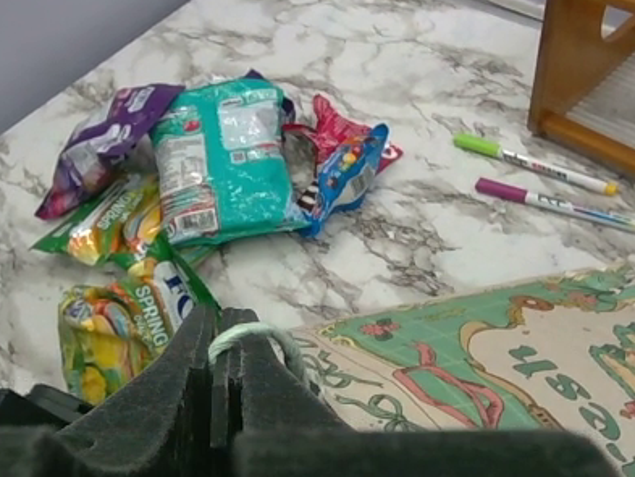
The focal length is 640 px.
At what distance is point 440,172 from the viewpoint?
0.59 m

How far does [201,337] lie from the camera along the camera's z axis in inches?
4.62

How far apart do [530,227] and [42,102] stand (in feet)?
1.97

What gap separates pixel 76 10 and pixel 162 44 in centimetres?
11.2

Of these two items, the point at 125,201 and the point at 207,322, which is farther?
the point at 125,201

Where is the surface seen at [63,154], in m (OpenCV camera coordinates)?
(-0.244, -0.081, 0.589)

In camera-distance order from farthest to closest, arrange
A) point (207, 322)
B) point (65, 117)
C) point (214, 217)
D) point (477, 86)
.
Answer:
point (65, 117), point (477, 86), point (214, 217), point (207, 322)

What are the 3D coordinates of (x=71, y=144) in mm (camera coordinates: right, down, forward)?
(-242, -93, 607)

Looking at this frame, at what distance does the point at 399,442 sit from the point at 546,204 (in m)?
0.54

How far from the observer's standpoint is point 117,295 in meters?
0.44

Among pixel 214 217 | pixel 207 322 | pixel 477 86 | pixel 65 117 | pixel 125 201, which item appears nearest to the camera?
pixel 207 322

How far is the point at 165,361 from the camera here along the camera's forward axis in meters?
0.10

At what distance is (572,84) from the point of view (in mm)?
584

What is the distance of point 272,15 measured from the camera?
0.79 meters

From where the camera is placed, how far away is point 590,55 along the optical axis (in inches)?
22.55

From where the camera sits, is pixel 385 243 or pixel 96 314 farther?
pixel 385 243

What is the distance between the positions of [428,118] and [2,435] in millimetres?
625

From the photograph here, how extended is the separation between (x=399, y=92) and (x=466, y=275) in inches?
9.08

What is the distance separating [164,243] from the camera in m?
0.47

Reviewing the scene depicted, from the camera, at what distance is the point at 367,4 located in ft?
2.52

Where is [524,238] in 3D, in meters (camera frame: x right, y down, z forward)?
(0.166, 0.000, 0.534)

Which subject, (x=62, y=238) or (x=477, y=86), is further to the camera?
(x=477, y=86)

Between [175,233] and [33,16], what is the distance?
384mm
